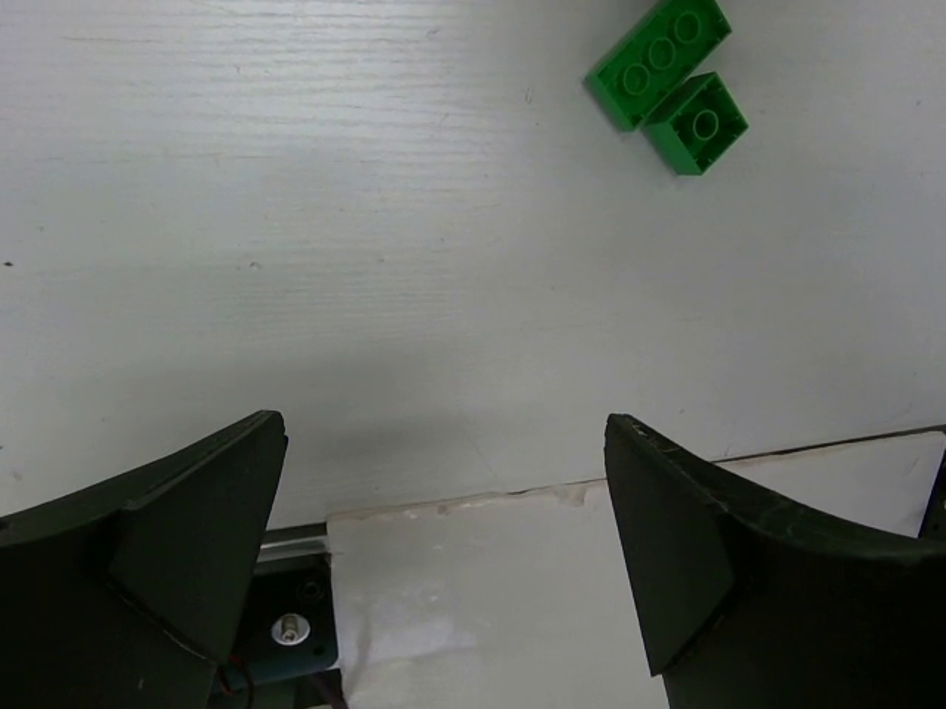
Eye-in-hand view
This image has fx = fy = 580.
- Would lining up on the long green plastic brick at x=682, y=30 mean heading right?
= yes
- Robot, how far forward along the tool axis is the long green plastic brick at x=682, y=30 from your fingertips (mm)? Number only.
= 199
